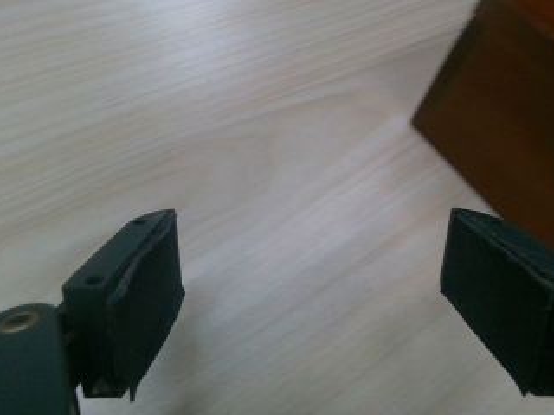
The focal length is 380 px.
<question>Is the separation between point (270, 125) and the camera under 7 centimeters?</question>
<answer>No</answer>
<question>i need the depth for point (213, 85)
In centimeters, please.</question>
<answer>16.4 centimeters</answer>
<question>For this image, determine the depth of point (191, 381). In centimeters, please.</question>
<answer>11.1 centimeters</answer>
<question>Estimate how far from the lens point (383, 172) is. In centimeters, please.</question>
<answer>15.0 centimeters</answer>
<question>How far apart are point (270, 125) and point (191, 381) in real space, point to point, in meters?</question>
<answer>0.100 meters</answer>
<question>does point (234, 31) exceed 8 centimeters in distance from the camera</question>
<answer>Yes</answer>
